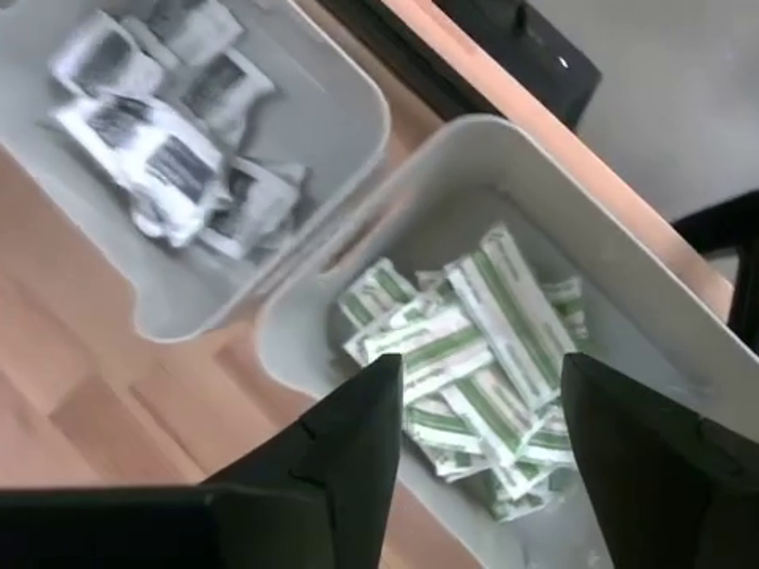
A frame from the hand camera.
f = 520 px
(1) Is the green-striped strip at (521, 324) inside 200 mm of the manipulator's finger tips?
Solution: yep
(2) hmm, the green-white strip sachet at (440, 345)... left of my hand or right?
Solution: left
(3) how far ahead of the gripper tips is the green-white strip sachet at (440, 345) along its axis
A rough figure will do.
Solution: 111 mm
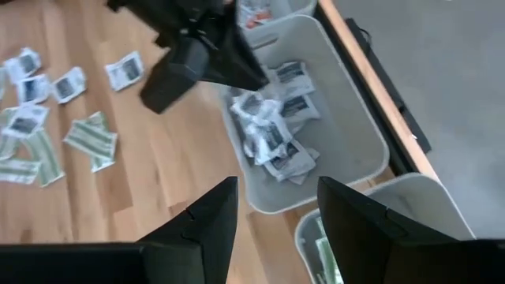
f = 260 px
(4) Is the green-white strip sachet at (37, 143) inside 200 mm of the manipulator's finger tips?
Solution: nope
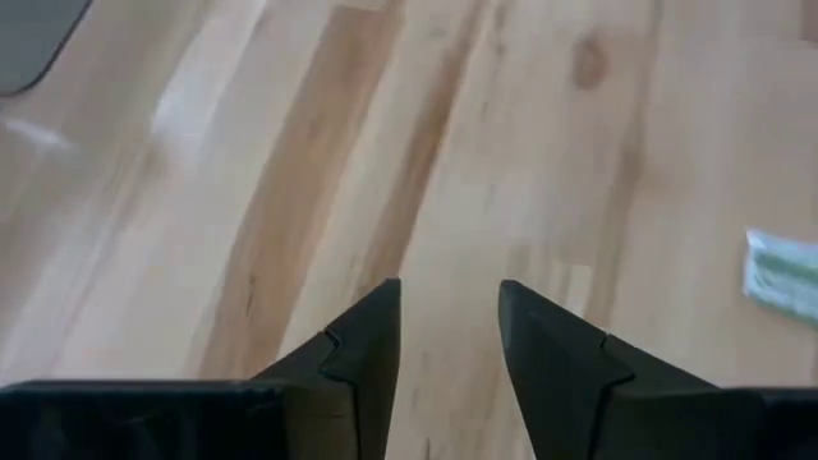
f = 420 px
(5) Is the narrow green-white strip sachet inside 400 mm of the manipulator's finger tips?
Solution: yep
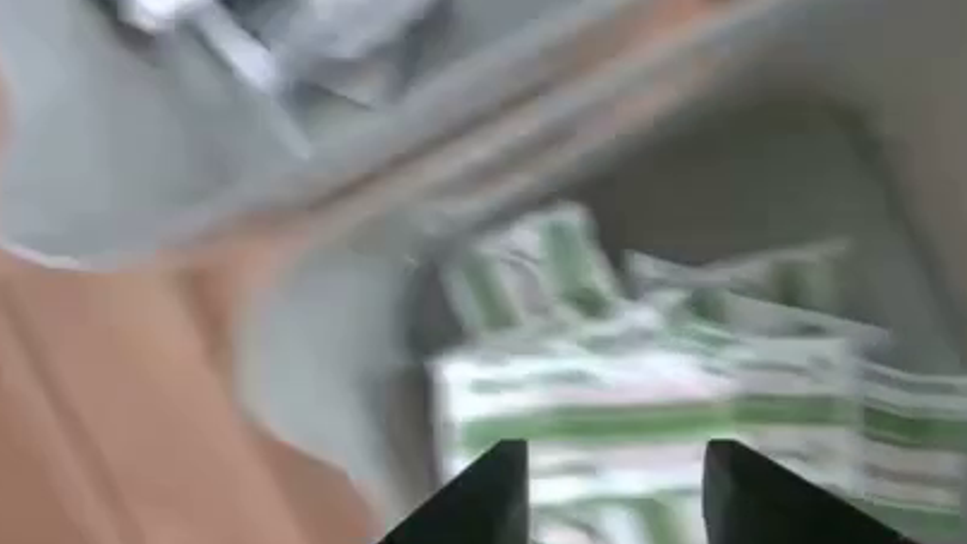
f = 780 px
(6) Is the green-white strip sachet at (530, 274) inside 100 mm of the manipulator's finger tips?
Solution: yep
